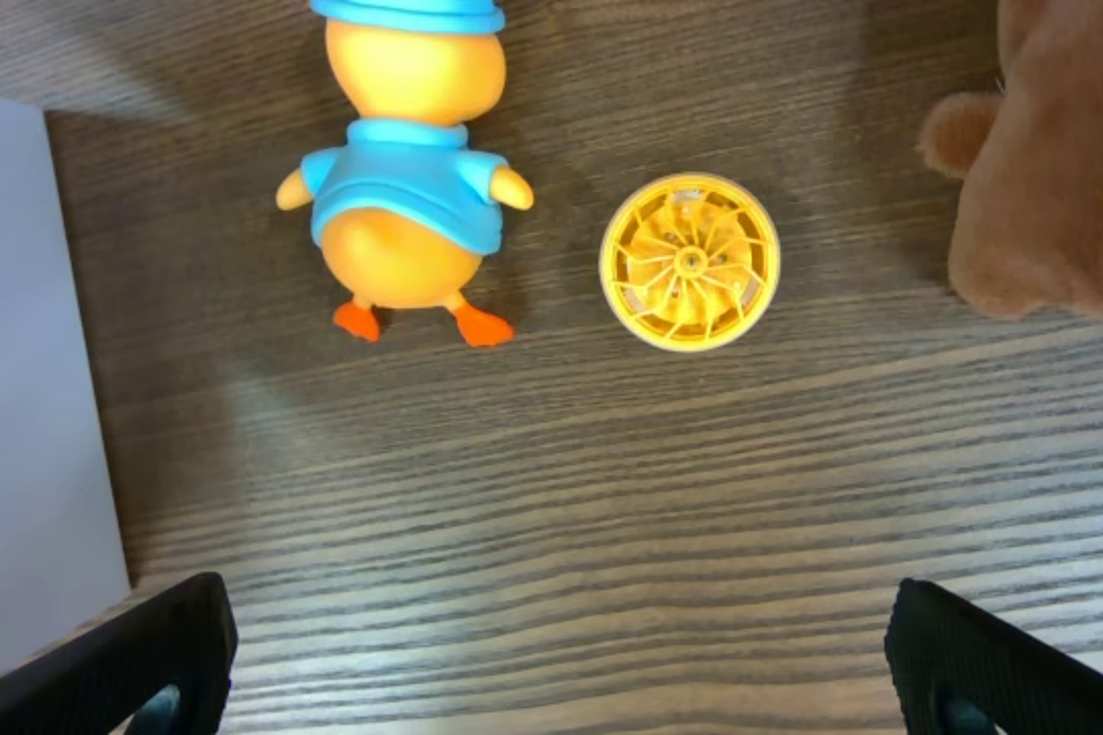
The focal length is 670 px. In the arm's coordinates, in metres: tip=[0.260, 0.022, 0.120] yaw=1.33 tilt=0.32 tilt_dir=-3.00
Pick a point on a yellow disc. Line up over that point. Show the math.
Yellow disc: pixel (691, 246)
Going straight down, the gripper lands at: (616, 417)
Offset right in the picture: about 0.022 m
Offset up in the picture: about 0.056 m
Picture right, in the arm's axes = (cos(yaw), sin(yaw)) = (cos(1.33), sin(1.33)) = (0.238, 0.971)
Picture up, in the arm's axes = (-sin(yaw), cos(yaw)) = (-0.971, 0.238)
Move = offset right * picture right + offset up * picture up = 0.022 * (0.238, 0.971) + 0.056 * (-0.971, 0.238) = (-0.049, 0.035) m
Target = tip + move = (0.260, 0.022) + (-0.049, 0.035) = (0.211, 0.057) m
Length of the move = sqrt((-0.049)^2 + 0.035^2) = 0.060 m
Lined up already (within 0.02 m)? 0.060 >= 0.02, so no
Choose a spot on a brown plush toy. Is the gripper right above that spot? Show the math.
Brown plush toy: pixel (1087, 152)
Going straight down, the gripper lands at: (616, 417)
Offset right in the picture: about 0.105 m
Offset up in the picture: about 0.074 m
Picture right, in the arm's axes = (cos(yaw), sin(yaw)) = (cos(1.33), sin(1.33)) = (0.238, 0.971)
Picture up, in the arm's axes = (-sin(yaw), cos(yaw)) = (-0.971, 0.238)
Move = offset right * picture right + offset up * picture up = 0.105 * (0.238, 0.971) + 0.074 * (-0.971, 0.238) = (-0.047, 0.120) m
Target = tip + move = (0.260, 0.022) + (-0.047, 0.120) = (0.213, 0.142) m
Length of the move = sqrt((-0.047)^2 + 0.120^2) = 0.129 m
Lined up (within 0.02 m)? 0.129 >= 0.02, so no
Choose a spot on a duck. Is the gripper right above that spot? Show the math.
Duck: pixel (405, 192)
Going straight down, the gripper lands at: (616, 417)
Offset right in the picture: about -0.056 m
Offset up in the picture: about 0.070 m
Picture right, in the arm's axes = (cos(yaw), sin(yaw)) = (cos(1.33), sin(1.33)) = (0.238, 0.971)
Picture up, in the arm's axes = (-sin(yaw), cos(yaw)) = (-0.971, 0.238)
Move = offset right * picture right + offset up * picture up = -0.056 * (0.238, 0.971) + 0.070 * (-0.971, 0.238) = (-0.081, -0.038) m
Target = tip + move = (0.260, 0.022) + (-0.081, -0.038) = (0.179, -0.016) m
Length of the move = sqrt((-0.081)^2 + (-0.038)^2) = 0.089 m
Lined up (within 0.02 m)? 0.089 >= 0.02, so no
